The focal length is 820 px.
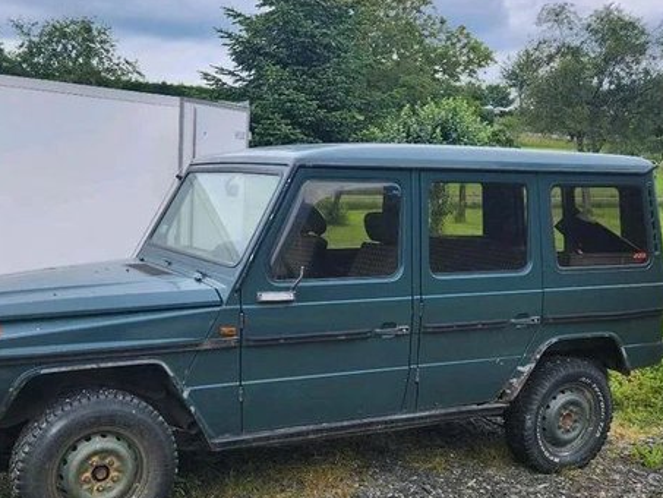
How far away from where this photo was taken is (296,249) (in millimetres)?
4701

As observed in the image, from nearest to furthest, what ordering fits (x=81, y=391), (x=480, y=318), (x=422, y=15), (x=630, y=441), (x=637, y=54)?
(x=81, y=391) → (x=480, y=318) → (x=630, y=441) → (x=637, y=54) → (x=422, y=15)

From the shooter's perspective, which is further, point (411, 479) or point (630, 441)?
point (630, 441)

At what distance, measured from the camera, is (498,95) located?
152ft

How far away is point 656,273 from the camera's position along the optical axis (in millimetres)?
5996

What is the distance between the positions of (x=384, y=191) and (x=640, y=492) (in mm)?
2727

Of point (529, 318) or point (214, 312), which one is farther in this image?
point (529, 318)

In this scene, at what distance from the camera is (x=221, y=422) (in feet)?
14.9

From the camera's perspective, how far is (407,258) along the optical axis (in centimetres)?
504

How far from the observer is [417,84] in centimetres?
4087

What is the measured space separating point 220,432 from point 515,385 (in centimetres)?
209

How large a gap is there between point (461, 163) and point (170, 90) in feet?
92.5

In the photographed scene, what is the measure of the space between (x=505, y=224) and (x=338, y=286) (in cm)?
133

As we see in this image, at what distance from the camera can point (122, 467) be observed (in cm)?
432

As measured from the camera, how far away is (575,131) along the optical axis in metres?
36.8

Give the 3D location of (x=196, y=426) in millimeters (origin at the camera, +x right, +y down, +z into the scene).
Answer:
(-758, 1000, 4544)

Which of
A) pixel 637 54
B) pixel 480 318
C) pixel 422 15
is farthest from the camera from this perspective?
pixel 422 15

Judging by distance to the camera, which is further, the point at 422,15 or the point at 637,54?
the point at 422,15

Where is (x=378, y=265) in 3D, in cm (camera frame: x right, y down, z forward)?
(28, 10, 500)

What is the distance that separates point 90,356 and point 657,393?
219 inches

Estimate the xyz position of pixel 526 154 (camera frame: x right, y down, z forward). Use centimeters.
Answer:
(129, -62, 557)

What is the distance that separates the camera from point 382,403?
198 inches

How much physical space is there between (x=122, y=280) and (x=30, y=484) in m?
1.28
